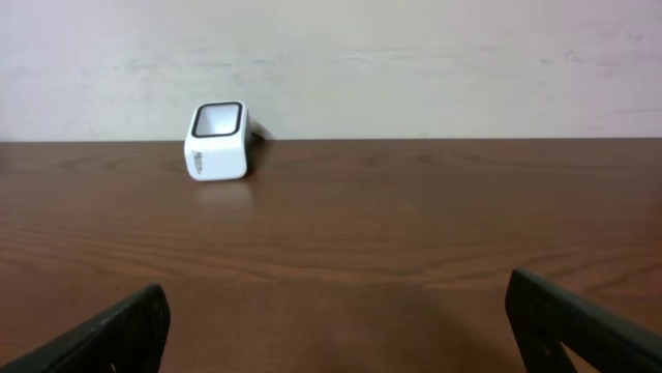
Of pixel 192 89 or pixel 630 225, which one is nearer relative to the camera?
pixel 630 225

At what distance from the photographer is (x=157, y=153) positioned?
60.0 cm

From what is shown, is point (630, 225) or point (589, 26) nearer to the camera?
point (630, 225)

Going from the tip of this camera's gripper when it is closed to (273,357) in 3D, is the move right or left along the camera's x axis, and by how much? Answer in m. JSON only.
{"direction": "left", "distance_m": 0.042}

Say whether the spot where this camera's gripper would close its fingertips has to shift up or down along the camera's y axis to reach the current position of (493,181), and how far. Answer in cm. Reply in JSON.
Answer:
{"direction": "up", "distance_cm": 3.9}

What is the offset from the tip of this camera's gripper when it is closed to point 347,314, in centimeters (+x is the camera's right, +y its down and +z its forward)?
(1.7, 7.7, 19.5)

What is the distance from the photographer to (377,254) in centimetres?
35.2

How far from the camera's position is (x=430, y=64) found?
0.527 metres

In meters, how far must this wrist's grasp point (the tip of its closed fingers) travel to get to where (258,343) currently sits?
0.207

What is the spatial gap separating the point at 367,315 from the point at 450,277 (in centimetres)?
9.2

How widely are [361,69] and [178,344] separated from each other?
1.486 feet

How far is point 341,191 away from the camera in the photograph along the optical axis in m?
0.462

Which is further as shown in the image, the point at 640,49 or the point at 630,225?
the point at 640,49

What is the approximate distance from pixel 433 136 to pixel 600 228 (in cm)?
28.1

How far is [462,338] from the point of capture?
264mm

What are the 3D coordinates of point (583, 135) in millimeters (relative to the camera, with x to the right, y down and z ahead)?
(429, -84, 557)

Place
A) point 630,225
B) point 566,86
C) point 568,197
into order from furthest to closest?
1. point 566,86
2. point 568,197
3. point 630,225

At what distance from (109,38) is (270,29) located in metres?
0.284

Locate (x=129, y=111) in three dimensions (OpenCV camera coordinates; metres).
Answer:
(-0.375, -0.139, 0.631)

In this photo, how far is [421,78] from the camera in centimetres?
53.9

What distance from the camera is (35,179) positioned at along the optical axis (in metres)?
0.536

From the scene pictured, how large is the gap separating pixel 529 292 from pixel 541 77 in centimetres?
55.2

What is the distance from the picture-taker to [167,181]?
0.507 m

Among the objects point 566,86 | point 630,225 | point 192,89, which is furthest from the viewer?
point 192,89

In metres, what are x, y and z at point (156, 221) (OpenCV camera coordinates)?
(-0.216, 0.045, 0.421)

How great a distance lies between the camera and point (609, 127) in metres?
0.545
